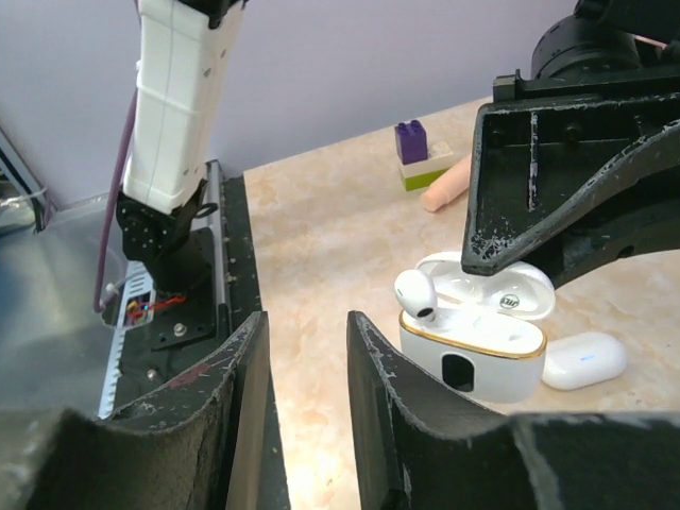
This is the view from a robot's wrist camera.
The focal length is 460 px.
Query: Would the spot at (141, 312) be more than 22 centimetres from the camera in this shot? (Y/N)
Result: Y
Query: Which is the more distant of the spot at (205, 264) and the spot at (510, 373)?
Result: The spot at (205, 264)
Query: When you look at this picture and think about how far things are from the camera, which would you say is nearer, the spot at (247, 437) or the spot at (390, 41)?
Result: The spot at (247, 437)
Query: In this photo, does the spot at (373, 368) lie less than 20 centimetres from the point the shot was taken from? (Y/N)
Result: Y
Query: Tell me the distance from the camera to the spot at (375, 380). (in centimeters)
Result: 9.0 centimetres
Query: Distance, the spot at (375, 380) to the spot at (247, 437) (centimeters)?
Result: 3.0 centimetres
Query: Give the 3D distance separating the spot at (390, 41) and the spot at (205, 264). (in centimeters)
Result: 46.6 centimetres
